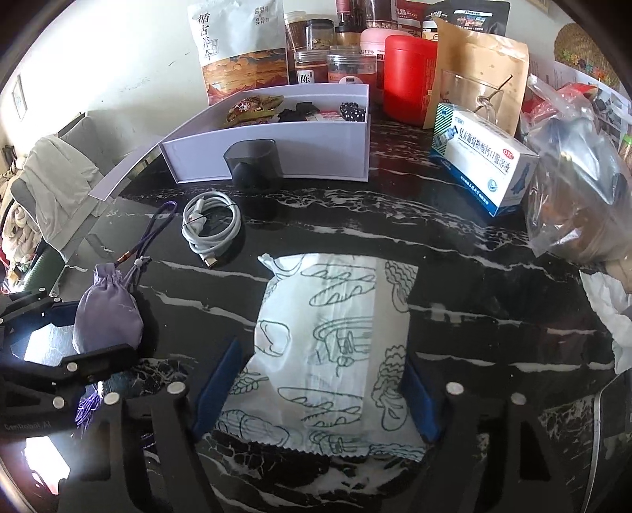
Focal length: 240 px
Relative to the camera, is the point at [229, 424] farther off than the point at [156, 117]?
no
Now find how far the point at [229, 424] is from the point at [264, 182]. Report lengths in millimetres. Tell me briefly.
It comes to 182 mm.
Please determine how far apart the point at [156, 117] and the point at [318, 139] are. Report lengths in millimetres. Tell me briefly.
Roughly 810 mm.
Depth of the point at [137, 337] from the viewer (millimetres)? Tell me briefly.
Close to 126 mm.
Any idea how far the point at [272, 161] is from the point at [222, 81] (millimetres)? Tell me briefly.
Close to 323 mm.
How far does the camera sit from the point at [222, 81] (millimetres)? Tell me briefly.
Its depth is about 323 mm.
